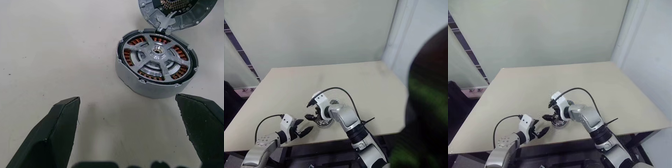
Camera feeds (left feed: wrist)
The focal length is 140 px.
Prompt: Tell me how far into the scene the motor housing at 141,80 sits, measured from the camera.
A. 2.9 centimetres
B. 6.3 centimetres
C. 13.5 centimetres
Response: C

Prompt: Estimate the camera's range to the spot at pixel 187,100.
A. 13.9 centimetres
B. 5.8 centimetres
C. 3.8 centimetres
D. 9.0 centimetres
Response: D

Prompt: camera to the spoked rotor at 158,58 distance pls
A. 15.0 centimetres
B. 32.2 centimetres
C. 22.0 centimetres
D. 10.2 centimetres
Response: A

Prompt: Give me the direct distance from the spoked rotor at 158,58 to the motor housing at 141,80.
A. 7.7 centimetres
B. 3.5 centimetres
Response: B

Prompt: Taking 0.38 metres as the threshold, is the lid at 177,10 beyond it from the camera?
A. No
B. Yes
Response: A

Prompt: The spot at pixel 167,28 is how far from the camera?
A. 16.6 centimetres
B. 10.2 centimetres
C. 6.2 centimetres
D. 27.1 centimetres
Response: A

